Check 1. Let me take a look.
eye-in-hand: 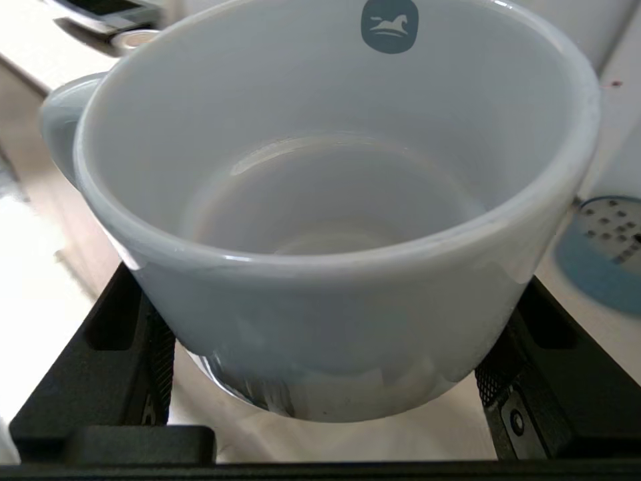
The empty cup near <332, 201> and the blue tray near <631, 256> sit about 38.8 cm from each other.
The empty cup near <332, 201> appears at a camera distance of 12.4 cm.
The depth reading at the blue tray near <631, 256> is 40.3 cm.
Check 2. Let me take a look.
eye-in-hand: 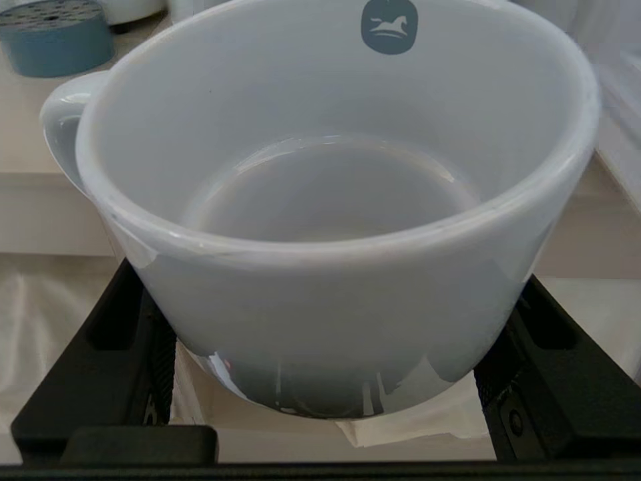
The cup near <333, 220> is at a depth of 12.8 cm.
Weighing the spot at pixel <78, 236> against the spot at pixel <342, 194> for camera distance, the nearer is the spot at pixel <342, 194>.
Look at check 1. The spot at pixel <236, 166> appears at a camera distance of 11.6 cm.
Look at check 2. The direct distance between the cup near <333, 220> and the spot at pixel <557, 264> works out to 33.5 cm.
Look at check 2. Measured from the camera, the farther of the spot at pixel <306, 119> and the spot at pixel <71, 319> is the spot at pixel <71, 319>.
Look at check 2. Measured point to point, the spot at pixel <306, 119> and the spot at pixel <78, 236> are 33.4 cm apart.
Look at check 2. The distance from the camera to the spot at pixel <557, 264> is 39.4 cm.
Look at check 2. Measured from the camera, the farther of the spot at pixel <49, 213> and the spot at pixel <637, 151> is the spot at pixel <49, 213>.
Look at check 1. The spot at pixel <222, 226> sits 11.3 cm from the camera.
